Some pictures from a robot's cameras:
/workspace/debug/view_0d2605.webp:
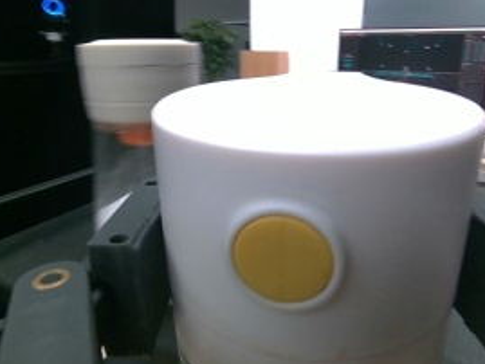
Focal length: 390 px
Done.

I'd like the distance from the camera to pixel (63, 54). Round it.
Approx. 1.5 metres
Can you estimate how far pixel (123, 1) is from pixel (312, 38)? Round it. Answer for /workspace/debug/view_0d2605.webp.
Approx. 2.4 metres
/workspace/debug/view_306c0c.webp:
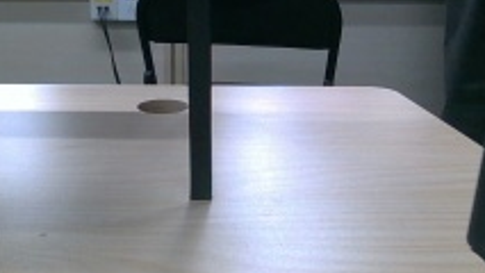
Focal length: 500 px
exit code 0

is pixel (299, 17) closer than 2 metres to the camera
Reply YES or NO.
YES
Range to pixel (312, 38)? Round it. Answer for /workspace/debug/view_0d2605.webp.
Approx. 3.6 metres
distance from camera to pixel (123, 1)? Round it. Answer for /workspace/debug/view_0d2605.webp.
Approx. 1.6 metres
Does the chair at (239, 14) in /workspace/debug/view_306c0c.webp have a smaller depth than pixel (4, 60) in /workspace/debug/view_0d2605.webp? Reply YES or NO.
YES
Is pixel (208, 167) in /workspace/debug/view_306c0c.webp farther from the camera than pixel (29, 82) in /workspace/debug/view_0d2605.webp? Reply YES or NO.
NO
